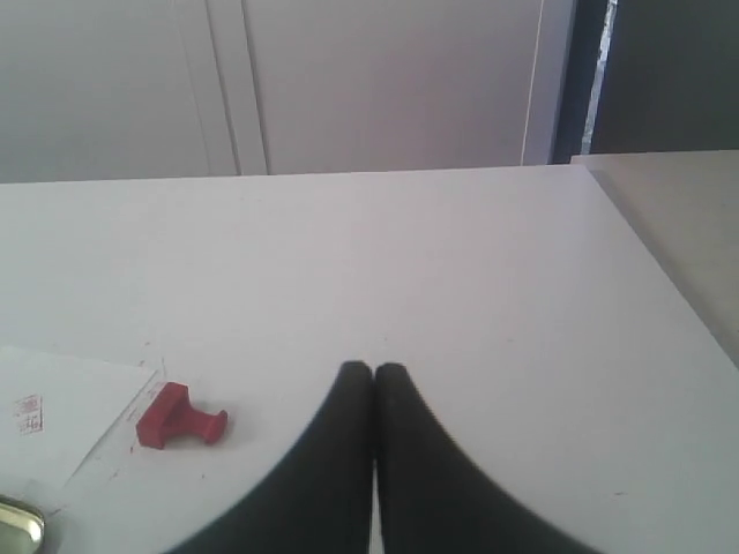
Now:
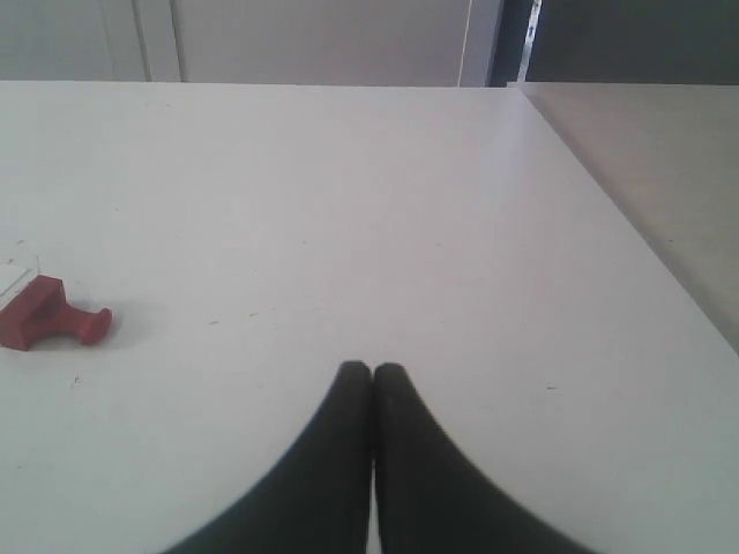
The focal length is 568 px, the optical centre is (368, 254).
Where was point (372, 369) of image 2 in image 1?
on the gripper
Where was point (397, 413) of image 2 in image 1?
on the gripper
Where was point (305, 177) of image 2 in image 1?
[382, 272]
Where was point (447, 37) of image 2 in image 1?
[510, 112]
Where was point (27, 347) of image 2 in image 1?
[162, 446]
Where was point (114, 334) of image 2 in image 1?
[230, 434]
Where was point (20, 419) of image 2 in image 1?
[161, 513]
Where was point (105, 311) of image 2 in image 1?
[223, 413]
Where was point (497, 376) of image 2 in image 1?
[564, 477]
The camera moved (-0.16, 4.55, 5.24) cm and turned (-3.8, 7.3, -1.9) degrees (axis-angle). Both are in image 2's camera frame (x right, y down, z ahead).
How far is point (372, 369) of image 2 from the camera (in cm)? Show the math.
In image 1: it moves with the camera, so can't triangulate
Depth ~ 10.2 cm
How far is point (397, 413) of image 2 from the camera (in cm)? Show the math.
In image 1: it moves with the camera, so can't triangulate
Depth ~ 9.1 cm
